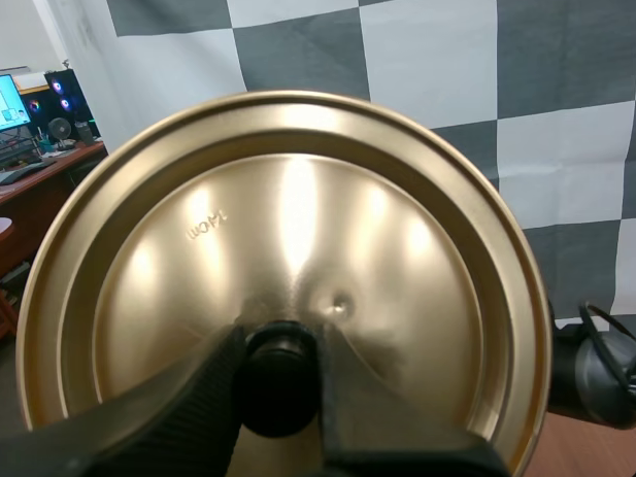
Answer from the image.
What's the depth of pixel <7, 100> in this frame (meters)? ~3.112m.
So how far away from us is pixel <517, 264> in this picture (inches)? ~5.5in.
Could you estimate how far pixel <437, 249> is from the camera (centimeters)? ~14.7cm.
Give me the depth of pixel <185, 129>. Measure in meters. ~0.143m.
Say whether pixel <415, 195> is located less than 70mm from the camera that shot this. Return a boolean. False
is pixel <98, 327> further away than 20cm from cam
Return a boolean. False
